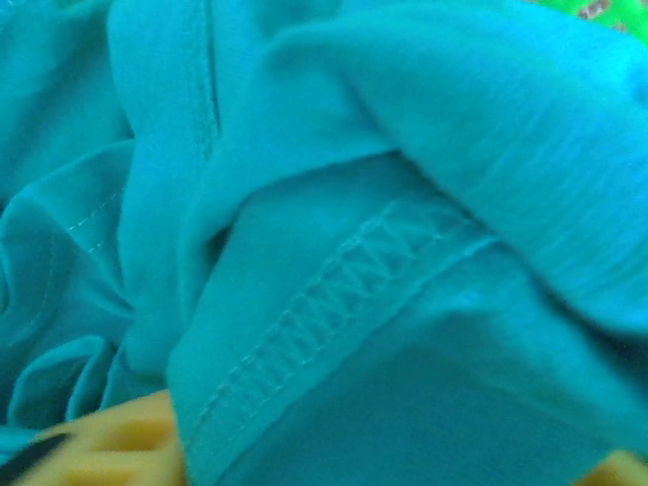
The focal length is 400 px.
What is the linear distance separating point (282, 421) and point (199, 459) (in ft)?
0.057

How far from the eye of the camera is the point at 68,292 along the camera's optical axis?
4.97 inches

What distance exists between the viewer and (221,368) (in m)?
0.062

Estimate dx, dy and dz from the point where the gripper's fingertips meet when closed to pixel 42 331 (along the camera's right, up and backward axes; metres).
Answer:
(-0.095, 0.006, -0.036)

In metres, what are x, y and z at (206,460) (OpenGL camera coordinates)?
(-0.019, -0.033, -0.061)

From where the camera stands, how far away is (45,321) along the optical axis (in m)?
0.128

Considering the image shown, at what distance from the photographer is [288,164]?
2.41 inches

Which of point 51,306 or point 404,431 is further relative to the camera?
point 51,306

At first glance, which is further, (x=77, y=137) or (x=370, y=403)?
(x=77, y=137)

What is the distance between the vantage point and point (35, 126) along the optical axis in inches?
4.73

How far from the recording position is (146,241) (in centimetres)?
9.3

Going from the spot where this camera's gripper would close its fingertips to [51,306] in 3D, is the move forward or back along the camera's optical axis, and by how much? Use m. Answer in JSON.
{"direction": "forward", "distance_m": 0.034}

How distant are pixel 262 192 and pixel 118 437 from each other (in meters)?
0.051

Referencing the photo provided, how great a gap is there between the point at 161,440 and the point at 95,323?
0.075 meters

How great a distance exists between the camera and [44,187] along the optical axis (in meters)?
0.111

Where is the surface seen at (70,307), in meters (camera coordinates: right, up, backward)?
(-0.084, -0.021, -0.127)

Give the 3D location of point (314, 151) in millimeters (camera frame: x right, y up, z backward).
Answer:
(-2, 14, -60)

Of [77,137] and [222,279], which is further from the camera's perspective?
[77,137]

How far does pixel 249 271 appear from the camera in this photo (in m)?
0.063

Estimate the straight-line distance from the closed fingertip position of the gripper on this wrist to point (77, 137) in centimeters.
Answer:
10.7

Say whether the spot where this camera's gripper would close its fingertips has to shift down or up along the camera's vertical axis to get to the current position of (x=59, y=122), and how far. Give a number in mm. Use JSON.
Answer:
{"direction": "up", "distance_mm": 72}

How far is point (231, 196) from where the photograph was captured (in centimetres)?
6.6

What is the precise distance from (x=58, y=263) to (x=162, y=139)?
0.217ft

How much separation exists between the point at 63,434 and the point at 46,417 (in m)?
0.086
